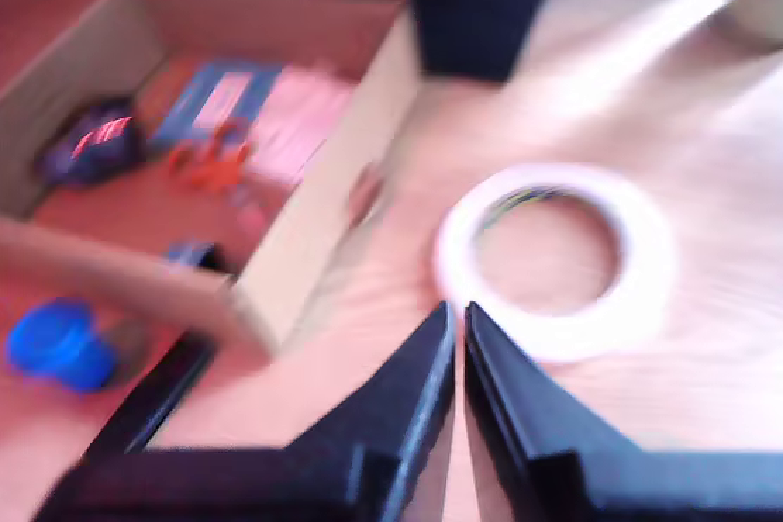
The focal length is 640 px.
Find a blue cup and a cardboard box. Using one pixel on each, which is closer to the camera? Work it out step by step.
Blue cup: pixel (52, 342), depth ≈ 29.0 cm
Cardboard box: pixel (80, 30), depth ≈ 40.6 cm
Depths: 29.0 < 40.6
Closer to the camera: blue cup
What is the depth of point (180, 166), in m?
0.41
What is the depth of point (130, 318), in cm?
34.0
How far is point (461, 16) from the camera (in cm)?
46.5
